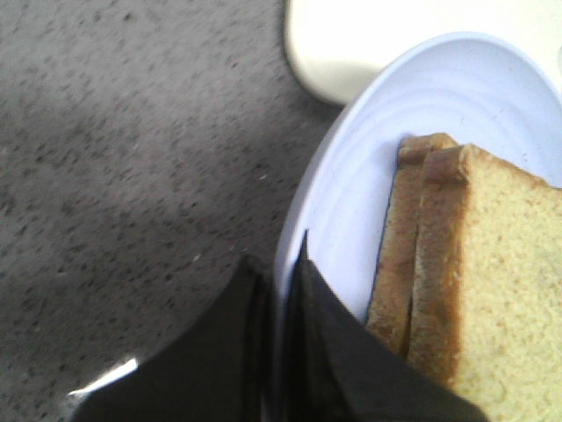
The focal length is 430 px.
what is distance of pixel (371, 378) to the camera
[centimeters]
Close to 6.6 cm.

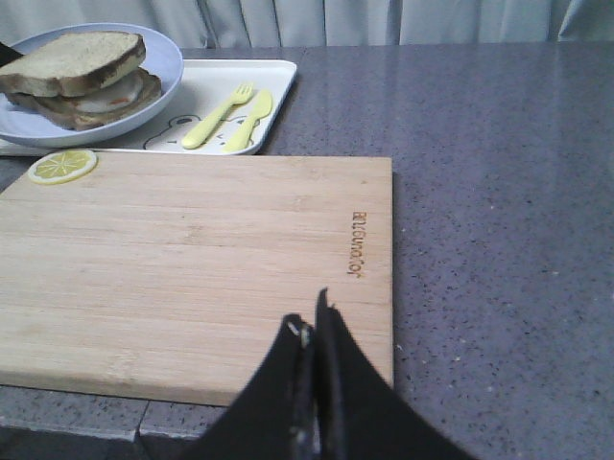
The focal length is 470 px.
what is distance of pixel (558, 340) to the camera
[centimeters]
Close to 27.1 cm.

